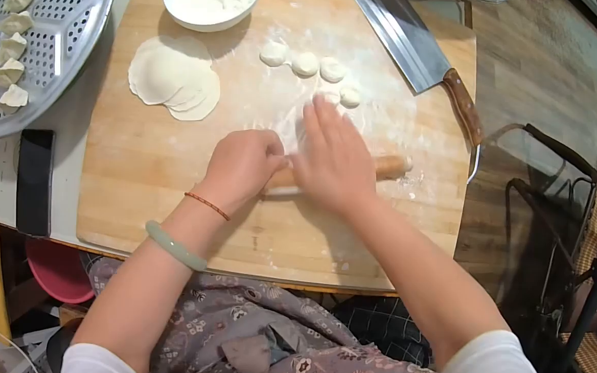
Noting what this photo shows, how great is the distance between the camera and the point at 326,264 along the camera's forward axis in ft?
1.414

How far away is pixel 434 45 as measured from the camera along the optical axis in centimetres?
45.0

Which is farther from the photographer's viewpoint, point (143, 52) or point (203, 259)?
point (143, 52)

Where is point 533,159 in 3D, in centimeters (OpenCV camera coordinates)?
(111.8, -14.1, 119.4)

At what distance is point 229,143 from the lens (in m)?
0.336

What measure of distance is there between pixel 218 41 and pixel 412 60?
0.962 feet

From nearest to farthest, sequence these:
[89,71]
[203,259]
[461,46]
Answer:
[203,259] < [89,71] < [461,46]

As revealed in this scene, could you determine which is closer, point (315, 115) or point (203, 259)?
point (203, 259)

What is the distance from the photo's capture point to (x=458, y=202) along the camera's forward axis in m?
0.468

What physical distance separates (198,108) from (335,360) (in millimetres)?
340

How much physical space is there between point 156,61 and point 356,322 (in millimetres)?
481

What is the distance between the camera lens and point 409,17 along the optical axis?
564mm

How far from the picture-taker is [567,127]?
1.214 metres

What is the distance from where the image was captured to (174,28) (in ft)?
1.268

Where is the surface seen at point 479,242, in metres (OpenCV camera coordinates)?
(0.718, 0.220, 1.092)

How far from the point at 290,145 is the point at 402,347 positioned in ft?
1.149

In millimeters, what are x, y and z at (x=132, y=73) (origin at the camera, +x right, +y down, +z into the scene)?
(-229, -156, 370)

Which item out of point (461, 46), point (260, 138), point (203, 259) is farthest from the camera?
point (461, 46)

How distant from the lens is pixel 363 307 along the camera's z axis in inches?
18.29

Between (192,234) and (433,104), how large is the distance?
15.86 inches

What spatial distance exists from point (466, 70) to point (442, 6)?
0.141 meters

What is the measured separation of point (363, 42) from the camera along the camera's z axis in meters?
0.436
